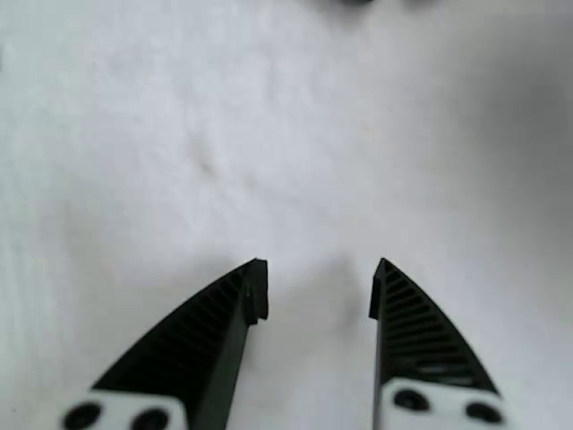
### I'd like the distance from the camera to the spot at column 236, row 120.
15.0 centimetres

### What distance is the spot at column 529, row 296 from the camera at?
12.5 centimetres

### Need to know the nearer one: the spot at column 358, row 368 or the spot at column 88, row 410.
the spot at column 88, row 410

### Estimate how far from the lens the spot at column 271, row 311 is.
13.9 centimetres

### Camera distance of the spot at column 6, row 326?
15.9 centimetres

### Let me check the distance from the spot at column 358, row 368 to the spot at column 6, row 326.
13.6 centimetres

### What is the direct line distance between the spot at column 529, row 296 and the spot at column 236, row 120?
11.3 centimetres

